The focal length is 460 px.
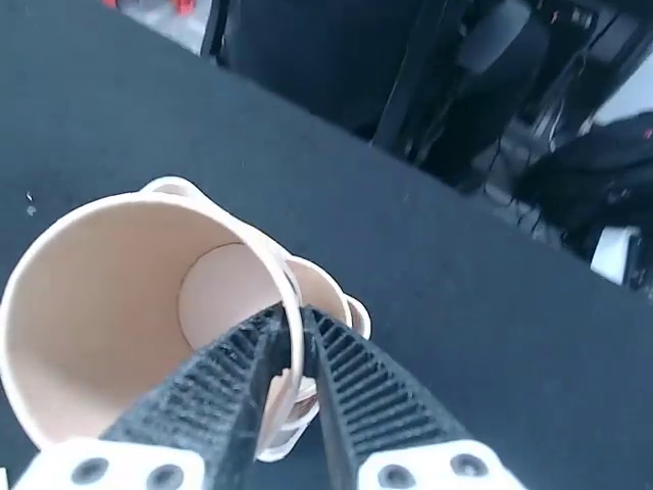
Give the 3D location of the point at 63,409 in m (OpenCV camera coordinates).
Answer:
(-0.078, 0.052, 0.141)

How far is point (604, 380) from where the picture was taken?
415 millimetres

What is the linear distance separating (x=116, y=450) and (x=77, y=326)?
0.302 feet

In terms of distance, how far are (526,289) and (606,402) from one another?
116 mm

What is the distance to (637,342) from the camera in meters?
0.438

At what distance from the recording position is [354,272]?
1.435 feet

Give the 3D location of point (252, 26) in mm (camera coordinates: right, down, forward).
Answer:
(-106, -332, 725)

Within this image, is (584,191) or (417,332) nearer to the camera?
(417,332)

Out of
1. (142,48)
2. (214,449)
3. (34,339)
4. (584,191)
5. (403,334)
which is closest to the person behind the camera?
(214,449)

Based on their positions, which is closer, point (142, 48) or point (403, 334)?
point (403, 334)

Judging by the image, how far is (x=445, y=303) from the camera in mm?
435

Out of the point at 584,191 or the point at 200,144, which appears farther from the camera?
the point at 584,191

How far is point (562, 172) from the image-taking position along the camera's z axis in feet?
4.294

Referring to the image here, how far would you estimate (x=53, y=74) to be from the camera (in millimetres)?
512

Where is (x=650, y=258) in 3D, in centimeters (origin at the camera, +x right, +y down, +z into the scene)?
(79.3, 4.8, 111.5)

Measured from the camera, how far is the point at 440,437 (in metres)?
0.087

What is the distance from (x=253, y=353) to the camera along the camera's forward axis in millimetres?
110

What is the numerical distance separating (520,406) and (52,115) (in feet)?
1.738

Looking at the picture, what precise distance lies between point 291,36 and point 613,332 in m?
0.577

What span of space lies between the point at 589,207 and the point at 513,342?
100.7cm

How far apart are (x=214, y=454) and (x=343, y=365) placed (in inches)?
1.42

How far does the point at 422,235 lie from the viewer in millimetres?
468

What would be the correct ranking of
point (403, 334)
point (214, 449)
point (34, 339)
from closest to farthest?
point (214, 449)
point (34, 339)
point (403, 334)
